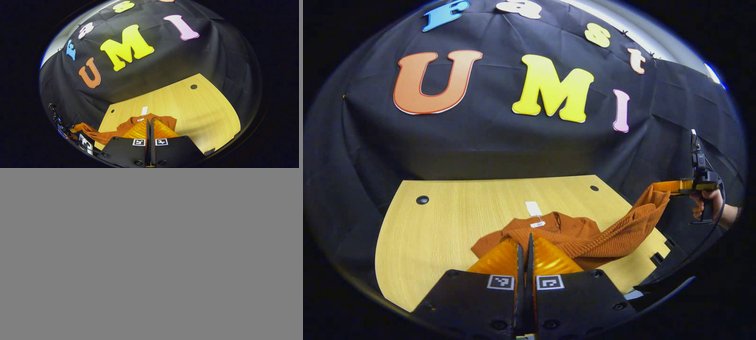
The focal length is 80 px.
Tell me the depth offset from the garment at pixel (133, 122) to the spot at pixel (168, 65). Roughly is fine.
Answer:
approx. 7 cm
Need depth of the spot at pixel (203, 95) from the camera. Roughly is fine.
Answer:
approx. 40 cm
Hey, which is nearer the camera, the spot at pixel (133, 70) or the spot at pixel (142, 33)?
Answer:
the spot at pixel (142, 33)
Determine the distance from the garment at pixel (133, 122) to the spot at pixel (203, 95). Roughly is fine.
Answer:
approx. 52 cm
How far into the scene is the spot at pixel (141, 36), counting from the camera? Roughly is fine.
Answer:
approx. 42 cm
